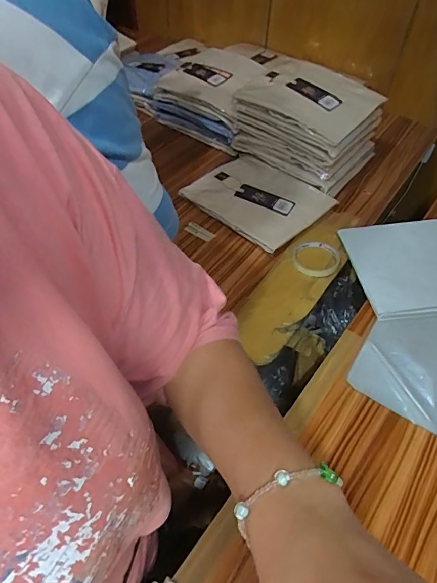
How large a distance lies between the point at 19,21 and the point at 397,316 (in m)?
0.61

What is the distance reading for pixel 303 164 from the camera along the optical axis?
843 millimetres

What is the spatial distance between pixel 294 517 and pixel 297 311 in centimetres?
49.5

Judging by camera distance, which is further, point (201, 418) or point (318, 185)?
point (318, 185)

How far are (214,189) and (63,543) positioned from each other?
72.9 cm

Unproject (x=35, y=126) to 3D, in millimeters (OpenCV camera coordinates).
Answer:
(-84, -76, 182)

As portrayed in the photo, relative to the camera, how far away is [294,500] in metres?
0.18

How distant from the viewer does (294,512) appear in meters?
0.18

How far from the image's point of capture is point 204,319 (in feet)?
1.07

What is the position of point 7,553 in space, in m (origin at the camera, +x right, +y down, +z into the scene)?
(-0.099, 0.123, 0.185)

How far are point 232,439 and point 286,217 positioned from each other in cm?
60.4

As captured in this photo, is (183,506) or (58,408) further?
(183,506)

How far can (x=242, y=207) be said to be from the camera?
79.5cm

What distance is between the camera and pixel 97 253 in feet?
0.72

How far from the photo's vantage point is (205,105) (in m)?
0.91

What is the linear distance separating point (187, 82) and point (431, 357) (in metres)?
0.79

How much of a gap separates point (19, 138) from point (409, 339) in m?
0.59

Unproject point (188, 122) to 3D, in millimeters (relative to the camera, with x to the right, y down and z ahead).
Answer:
(-73, -416, 973)

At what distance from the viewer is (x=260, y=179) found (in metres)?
0.87

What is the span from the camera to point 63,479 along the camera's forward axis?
0.19m

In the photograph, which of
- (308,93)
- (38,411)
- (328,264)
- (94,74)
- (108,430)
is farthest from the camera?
(308,93)

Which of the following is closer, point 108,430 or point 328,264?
point 108,430

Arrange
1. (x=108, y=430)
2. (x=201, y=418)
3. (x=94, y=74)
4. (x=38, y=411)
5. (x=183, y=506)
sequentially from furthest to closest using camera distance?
(x=183, y=506) > (x=94, y=74) > (x=201, y=418) > (x=108, y=430) > (x=38, y=411)
